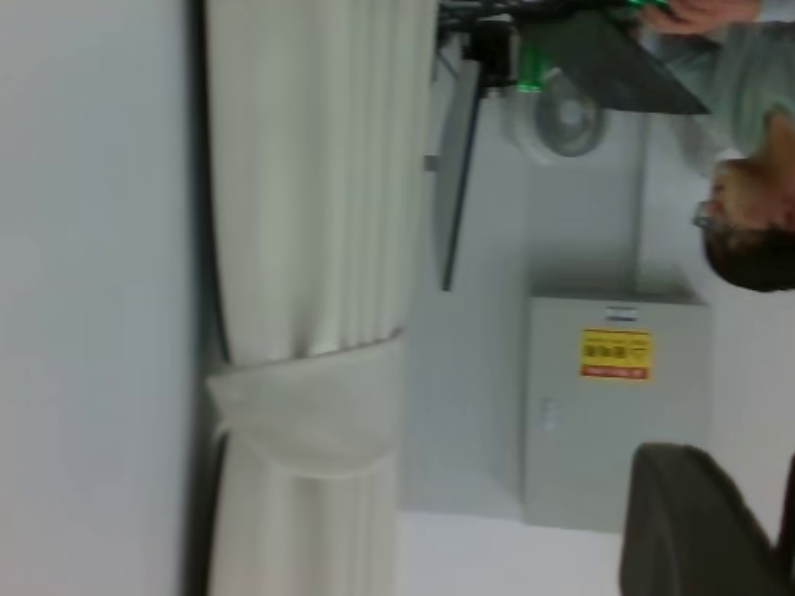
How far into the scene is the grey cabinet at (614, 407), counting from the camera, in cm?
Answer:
The grey cabinet at (614, 407) is at a depth of 355.7 centimetres.
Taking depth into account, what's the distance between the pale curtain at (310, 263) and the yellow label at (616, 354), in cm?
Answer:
distance from the pale curtain at (310, 263) to the yellow label at (616, 354) is roughly 289.0 centimetres
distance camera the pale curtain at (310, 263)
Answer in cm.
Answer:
Seen from the camera, the pale curtain at (310, 263) lies at a depth of 83.7 centimetres.
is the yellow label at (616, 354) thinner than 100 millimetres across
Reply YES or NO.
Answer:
NO
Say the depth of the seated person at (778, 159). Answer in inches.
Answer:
The estimated depth of the seated person at (778, 159) from the camera is 83.9 inches.
